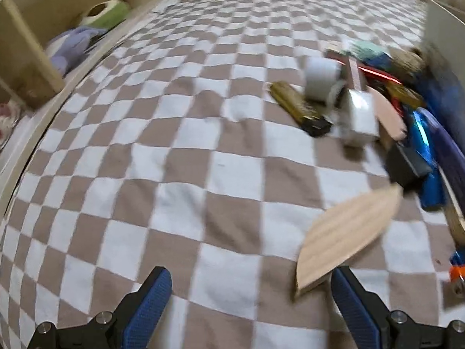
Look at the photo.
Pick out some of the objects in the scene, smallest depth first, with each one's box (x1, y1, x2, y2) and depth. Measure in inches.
wooden leaf-shaped piece: [296, 184, 402, 296], 5.1 in
blue metallic lighter: [404, 106, 444, 211], 5.4 in
wooden leaf-shaped piece: [368, 87, 407, 141], 6.3 in
white tape roll: [304, 57, 343, 103], 6.8 in
yellow and black lighter: [269, 81, 332, 137], 7.1 in

